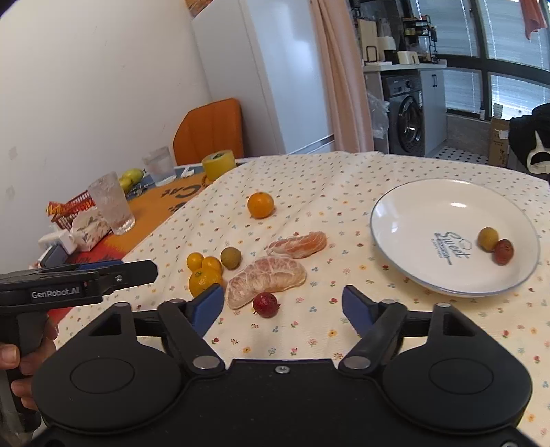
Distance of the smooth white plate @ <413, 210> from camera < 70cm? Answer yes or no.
yes
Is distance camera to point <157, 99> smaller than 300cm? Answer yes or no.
yes
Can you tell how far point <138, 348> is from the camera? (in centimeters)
Roughly 5.6cm.
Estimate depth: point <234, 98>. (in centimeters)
The depth is 109.9cm.
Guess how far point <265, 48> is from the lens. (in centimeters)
Somewhere near 84.1cm.
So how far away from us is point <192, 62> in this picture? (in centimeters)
It's 113.8cm away.
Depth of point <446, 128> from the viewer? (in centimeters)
It's 211.5cm away.
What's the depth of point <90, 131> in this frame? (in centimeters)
It's roughly 93.1cm from the lens.
